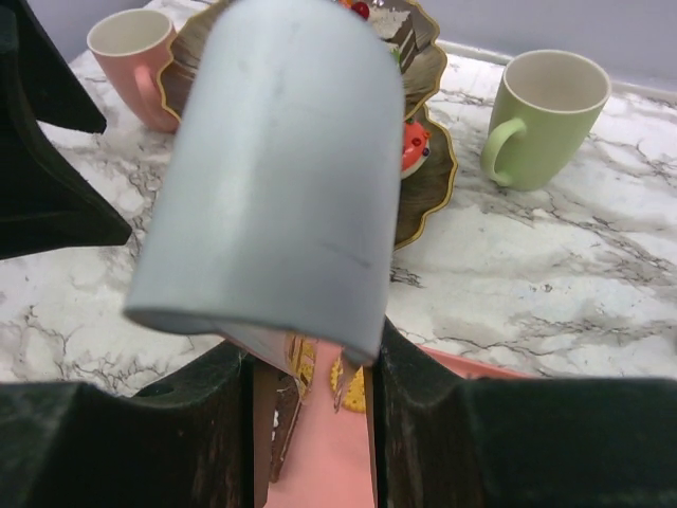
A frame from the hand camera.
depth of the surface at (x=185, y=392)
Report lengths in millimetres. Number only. 77
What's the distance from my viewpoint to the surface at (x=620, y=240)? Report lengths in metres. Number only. 0.361
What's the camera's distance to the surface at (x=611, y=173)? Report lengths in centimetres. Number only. 40.2
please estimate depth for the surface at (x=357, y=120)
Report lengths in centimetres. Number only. 8.7
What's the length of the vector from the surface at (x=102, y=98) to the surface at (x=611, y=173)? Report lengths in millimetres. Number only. 587
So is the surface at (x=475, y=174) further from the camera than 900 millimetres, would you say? no
